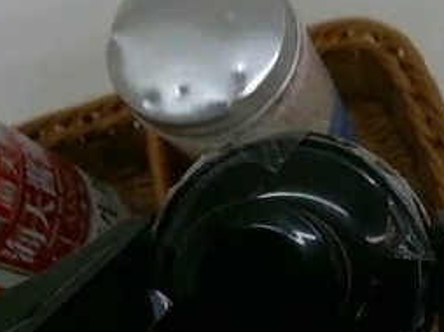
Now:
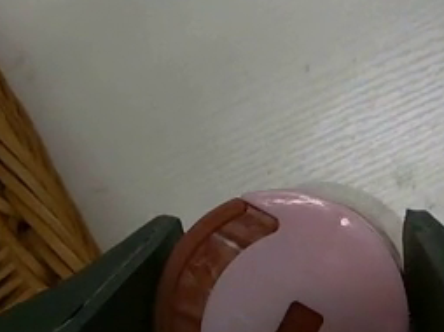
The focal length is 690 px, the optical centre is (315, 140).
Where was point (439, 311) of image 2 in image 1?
on the gripper
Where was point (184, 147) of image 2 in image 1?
out of view
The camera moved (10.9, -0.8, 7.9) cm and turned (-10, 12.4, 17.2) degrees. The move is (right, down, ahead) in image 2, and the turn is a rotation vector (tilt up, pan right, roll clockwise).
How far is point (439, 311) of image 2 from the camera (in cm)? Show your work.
Match in image 1: it moves with the camera, so can't triangulate
Depth by eye ~ 10.2 cm
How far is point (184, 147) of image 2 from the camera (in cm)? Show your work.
Match in image 1: out of view, so can't triangulate
Depth by eye ~ 24.5 cm
